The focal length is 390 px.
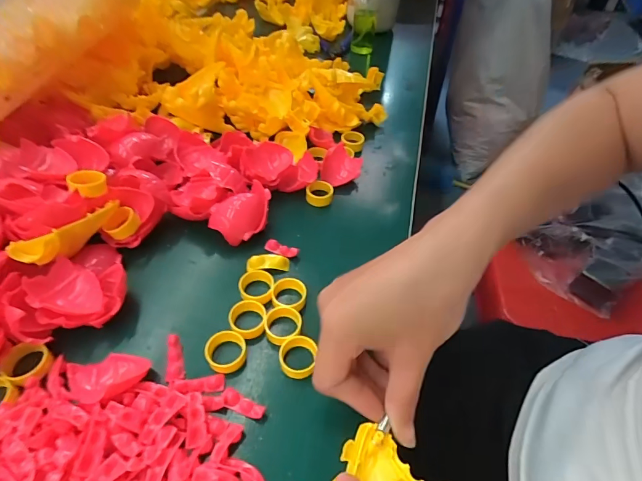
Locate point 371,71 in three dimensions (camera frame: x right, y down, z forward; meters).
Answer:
(0.065, -0.219, 0.500)

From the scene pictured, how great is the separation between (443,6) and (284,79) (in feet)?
4.71

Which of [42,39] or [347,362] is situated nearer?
[347,362]

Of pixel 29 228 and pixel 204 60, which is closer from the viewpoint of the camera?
pixel 29 228

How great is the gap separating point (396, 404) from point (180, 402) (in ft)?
0.41

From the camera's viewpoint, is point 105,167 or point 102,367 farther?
point 105,167

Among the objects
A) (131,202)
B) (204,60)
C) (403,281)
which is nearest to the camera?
(403,281)

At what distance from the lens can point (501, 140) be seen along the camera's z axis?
1.53 m

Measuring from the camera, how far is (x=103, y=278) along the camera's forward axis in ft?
0.94

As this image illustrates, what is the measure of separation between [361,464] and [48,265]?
0.799ft

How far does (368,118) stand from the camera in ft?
1.48

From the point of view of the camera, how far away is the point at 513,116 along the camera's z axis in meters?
1.49

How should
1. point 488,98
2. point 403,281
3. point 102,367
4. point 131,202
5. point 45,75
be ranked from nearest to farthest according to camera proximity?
1. point 403,281
2. point 102,367
3. point 131,202
4. point 45,75
5. point 488,98

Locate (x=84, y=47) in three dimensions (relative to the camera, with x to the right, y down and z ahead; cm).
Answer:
(-23.2, -19.0, 38.3)

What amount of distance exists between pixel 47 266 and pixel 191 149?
6.25 inches

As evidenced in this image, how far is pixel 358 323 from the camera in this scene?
19.8 centimetres

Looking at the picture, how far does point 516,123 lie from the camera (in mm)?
1509

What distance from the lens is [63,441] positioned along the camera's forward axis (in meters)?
0.21

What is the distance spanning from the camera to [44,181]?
0.976 ft

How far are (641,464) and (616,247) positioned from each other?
19.21 inches

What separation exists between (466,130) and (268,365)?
4.825ft

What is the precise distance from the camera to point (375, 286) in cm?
20.0

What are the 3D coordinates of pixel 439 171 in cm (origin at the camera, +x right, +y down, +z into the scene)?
(47.4, -27.6, 153.8)
